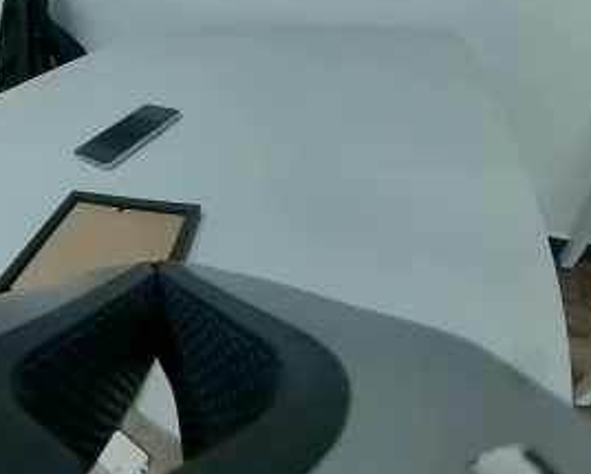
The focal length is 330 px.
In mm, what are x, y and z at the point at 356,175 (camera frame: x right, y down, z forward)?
(67, -64, 380)

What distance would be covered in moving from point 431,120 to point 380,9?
597 millimetres

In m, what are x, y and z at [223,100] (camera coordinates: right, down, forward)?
(-0.107, -0.216, 0.501)

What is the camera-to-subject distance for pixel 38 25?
940mm

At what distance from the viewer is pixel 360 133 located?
44.0 centimetres

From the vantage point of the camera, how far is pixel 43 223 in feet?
0.967

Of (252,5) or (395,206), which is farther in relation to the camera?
(252,5)

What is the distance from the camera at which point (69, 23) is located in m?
1.154

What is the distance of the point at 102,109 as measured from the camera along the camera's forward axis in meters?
0.470

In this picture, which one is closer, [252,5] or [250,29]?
[250,29]

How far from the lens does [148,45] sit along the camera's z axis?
0.741 m

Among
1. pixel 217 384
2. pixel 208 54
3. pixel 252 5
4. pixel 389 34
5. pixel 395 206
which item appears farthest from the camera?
pixel 252 5

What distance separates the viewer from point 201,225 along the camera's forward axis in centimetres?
31.8

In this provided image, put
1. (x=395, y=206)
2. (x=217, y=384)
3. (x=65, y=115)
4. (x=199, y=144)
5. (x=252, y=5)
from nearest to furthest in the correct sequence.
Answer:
(x=217, y=384)
(x=395, y=206)
(x=199, y=144)
(x=65, y=115)
(x=252, y=5)

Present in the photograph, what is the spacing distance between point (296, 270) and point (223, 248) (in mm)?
65

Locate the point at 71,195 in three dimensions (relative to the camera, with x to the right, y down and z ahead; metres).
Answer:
(-0.244, -0.032, 0.319)

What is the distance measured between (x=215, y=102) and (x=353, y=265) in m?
0.347

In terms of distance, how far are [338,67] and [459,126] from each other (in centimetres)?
26.7

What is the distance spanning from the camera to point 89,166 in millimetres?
365

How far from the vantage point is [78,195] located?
12.52 inches

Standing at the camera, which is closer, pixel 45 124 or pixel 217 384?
pixel 217 384

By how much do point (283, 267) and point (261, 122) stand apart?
0.245m

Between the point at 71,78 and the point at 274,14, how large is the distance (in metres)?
0.682
